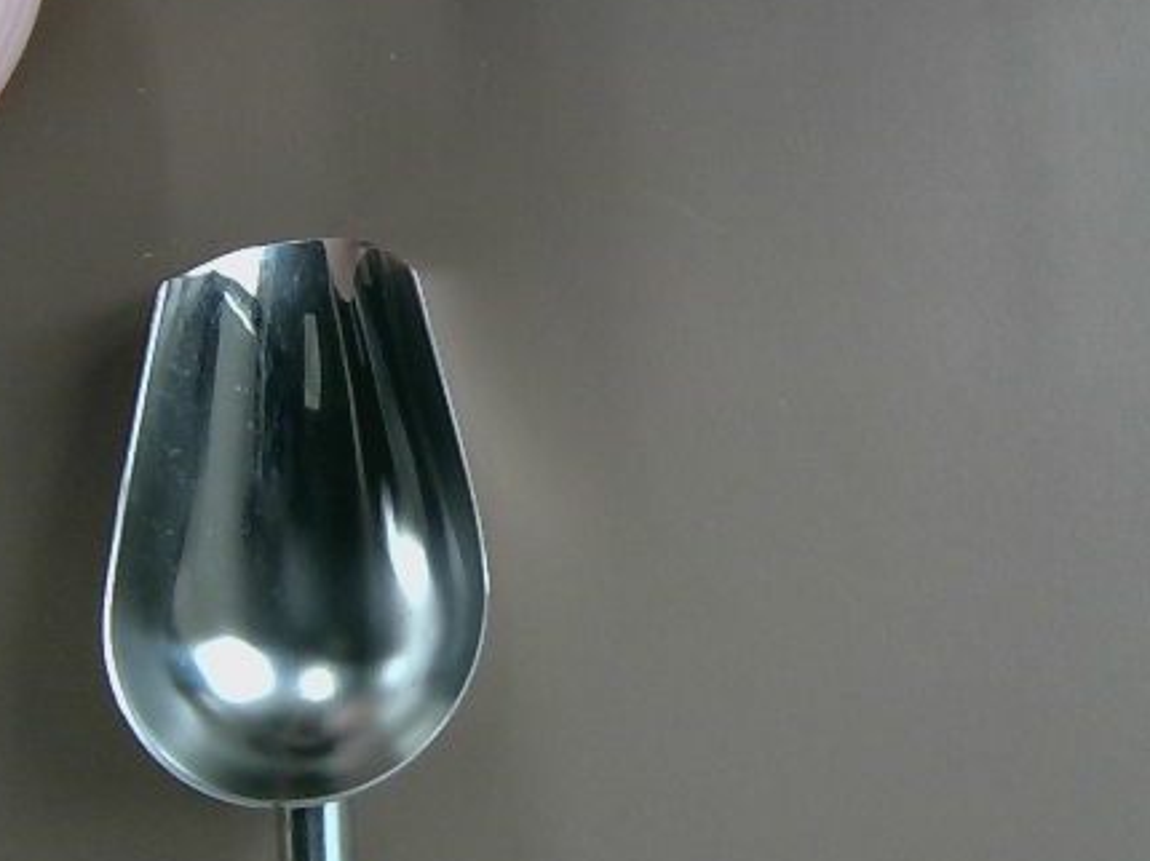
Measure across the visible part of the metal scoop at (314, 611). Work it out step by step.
Real span ≈ 9.7 cm
Edges: (107, 582), (480, 635)
Apparent span = √((480 − 107)² + (635 − 582)²) = 377 px
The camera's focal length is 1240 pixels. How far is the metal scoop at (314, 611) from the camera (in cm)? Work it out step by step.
Depth = focal length × real span ÷ apparent span = 1240 × 9.7 ÷ 377 = 31.9 cm
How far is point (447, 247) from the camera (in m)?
0.352
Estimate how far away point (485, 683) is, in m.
0.351
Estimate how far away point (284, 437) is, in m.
0.331
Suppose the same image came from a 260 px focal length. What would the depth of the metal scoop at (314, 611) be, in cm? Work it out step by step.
Depth = focal length × real span ÷ apparent span = 260 × 9.7 ÷ 377 = 6.7 cm
